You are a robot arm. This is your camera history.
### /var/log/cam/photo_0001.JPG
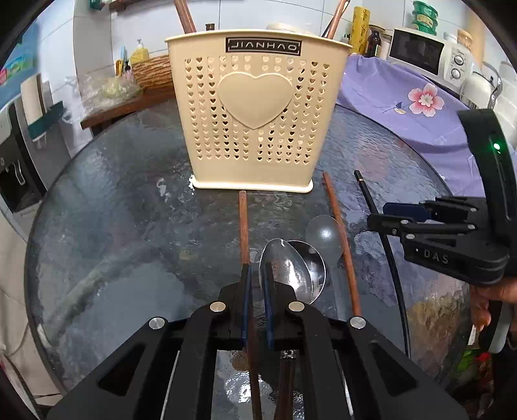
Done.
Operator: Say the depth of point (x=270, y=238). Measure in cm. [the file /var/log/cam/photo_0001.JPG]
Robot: about 17.4 cm
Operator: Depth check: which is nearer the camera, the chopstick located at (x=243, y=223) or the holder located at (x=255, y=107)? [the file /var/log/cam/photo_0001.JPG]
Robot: the holder
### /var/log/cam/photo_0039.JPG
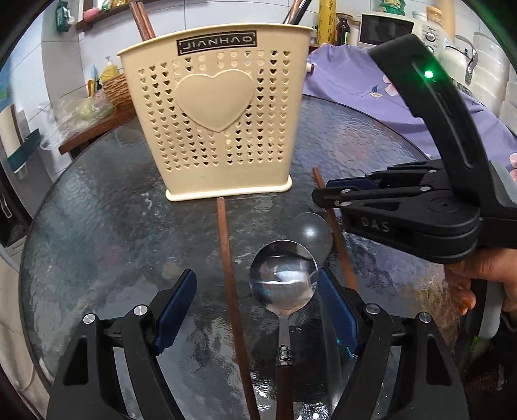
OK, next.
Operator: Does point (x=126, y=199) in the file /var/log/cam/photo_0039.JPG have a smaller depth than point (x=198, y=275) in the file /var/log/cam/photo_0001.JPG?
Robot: no
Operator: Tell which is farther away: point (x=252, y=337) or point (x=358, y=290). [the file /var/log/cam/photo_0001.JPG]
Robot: point (x=358, y=290)
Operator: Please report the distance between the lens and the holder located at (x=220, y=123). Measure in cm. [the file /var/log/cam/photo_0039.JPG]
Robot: about 13.8 cm
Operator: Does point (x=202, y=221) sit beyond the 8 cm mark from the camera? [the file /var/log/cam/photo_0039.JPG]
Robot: yes
